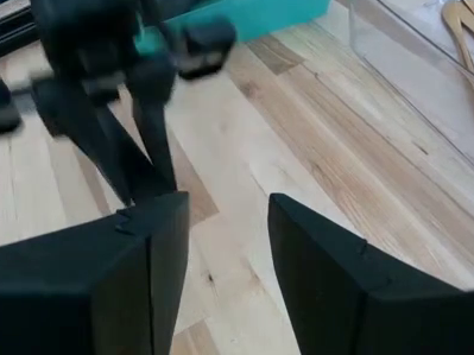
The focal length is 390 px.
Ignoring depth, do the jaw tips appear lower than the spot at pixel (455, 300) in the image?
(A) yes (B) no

B

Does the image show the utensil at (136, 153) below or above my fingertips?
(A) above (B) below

A

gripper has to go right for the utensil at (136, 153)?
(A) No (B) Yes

A

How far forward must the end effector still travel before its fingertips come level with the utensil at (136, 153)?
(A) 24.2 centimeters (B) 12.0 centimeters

B

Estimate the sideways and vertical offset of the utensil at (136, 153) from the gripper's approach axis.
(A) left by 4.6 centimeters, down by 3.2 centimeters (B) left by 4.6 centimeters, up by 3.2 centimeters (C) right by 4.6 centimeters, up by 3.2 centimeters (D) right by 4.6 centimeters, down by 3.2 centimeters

A

